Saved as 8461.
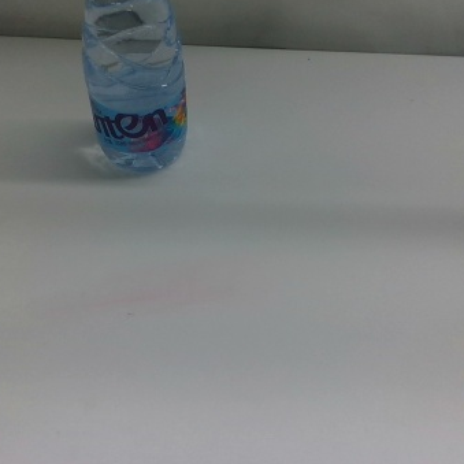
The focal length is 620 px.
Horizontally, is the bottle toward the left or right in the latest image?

Left.

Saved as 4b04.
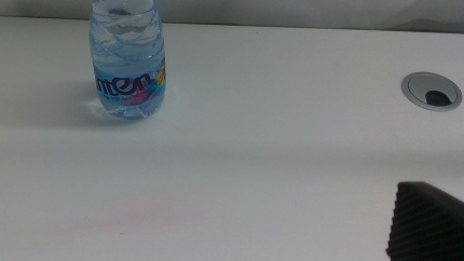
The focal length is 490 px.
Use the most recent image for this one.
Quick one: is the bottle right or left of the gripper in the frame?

Left.

